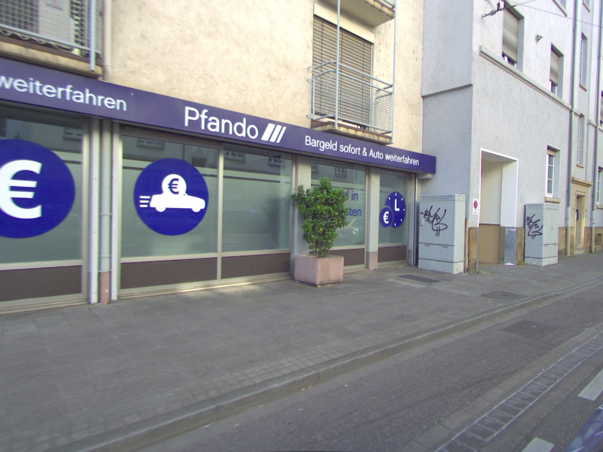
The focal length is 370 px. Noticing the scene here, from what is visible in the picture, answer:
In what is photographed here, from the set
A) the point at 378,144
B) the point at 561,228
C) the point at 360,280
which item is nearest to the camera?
the point at 360,280

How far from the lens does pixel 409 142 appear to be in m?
9.83

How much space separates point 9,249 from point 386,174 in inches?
345

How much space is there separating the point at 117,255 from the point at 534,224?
11.3 meters

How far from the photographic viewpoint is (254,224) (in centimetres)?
702

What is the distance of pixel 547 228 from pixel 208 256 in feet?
33.1

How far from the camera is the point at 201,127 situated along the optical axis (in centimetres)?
567

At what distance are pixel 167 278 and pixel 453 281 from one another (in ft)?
18.5

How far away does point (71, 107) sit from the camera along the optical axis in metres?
4.62

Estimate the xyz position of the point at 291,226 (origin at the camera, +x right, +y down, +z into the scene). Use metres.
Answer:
(-0.20, 0.00, 7.55)

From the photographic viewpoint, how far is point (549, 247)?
36.6 ft

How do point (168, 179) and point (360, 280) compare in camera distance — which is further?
point (360, 280)

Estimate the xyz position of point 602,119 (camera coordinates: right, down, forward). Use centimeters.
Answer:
(1360, -461, 1653)

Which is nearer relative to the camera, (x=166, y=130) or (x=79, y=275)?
(x=79, y=275)

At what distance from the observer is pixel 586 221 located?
1553 centimetres

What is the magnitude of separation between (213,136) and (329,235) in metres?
2.67

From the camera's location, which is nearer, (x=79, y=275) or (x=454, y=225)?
(x=79, y=275)

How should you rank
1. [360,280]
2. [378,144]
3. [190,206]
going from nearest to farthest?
1. [190,206]
2. [360,280]
3. [378,144]

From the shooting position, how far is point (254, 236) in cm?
705

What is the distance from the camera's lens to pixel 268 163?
8.16 metres

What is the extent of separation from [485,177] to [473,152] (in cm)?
299

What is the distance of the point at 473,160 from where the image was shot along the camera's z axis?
923 cm

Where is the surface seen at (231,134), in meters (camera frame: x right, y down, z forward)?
(-1.11, -1.41, 6.00)
